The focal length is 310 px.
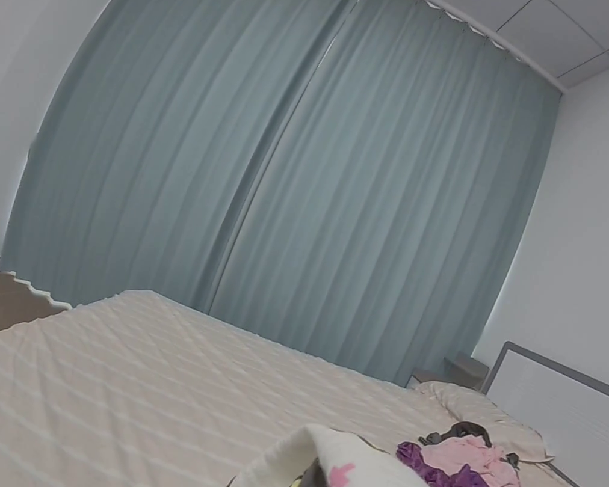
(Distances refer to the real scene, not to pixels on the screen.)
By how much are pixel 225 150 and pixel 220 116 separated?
0.211 m

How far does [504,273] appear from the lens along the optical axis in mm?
1849

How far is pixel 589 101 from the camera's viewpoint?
5.218ft

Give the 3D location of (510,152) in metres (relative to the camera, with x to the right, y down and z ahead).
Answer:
(1.401, -0.684, 1.880)

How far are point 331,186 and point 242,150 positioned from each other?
546 millimetres

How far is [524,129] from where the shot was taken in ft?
6.214

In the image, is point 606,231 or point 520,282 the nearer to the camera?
point 606,231

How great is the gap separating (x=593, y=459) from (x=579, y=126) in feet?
6.803

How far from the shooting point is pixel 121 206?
1.727 metres

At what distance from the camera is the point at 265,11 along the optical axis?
1822mm

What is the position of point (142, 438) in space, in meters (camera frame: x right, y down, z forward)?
(-0.323, 0.359, 0.497)

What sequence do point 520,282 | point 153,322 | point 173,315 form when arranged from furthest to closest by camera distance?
point 520,282 > point 173,315 > point 153,322

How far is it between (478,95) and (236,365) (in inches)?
86.95

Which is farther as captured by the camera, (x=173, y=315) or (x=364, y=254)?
(x=364, y=254)

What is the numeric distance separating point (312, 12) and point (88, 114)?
152.7 centimetres

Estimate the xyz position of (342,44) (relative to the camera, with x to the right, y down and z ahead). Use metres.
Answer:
(0.206, -1.272, 1.839)

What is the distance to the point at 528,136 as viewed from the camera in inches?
74.51

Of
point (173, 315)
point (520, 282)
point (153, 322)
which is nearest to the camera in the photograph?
point (153, 322)

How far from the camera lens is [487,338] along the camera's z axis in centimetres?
176.1

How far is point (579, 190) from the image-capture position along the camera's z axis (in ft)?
4.785

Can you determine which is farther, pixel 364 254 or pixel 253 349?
pixel 364 254

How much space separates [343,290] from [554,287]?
4.009 feet

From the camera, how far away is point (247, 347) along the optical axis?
1.245m
